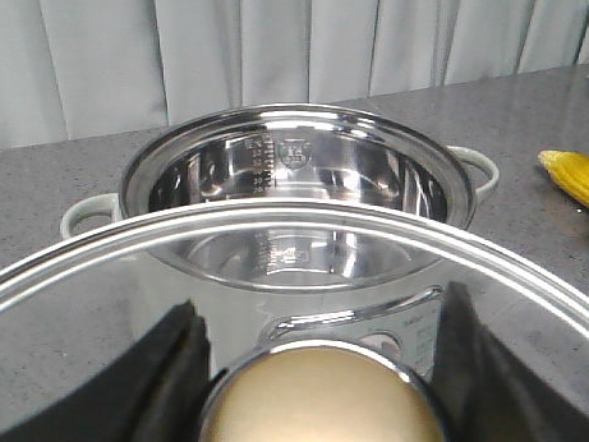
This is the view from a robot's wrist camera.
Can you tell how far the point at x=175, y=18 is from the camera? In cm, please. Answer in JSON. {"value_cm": 70.8}
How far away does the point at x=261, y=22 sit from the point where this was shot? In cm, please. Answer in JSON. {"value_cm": 75.9}
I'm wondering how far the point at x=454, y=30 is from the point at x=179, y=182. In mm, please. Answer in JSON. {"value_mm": 576}
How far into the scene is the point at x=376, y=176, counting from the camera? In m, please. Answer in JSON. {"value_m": 0.506}
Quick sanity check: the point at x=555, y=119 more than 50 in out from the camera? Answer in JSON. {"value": false}
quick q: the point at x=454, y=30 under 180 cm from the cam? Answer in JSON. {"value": true}
